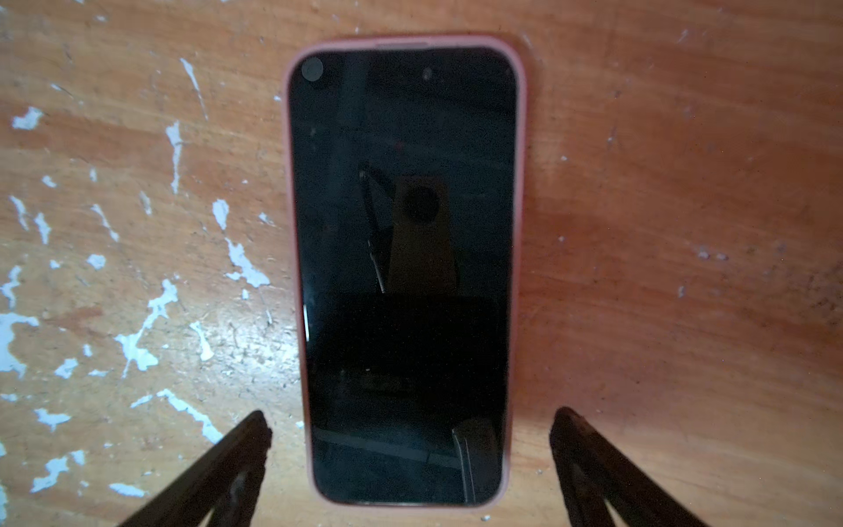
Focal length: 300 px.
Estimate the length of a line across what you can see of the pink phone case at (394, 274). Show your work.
Actual span ~ 7.8 cm
Edge pixels: (293, 275), (519, 273)
Span in pixels = sqrt((519 - 293)**2 + (275 - 273)**2) = 226 px
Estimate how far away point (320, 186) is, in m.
0.096
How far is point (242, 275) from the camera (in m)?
0.109
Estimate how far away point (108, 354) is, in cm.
11.5
